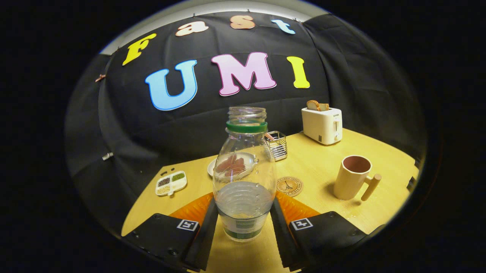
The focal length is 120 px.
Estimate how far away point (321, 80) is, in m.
0.762
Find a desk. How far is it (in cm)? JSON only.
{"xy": [322, 159], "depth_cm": 39.2}
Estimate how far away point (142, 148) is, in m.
0.566
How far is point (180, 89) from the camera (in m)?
0.529
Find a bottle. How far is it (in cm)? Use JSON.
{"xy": [244, 178], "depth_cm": 8.9}
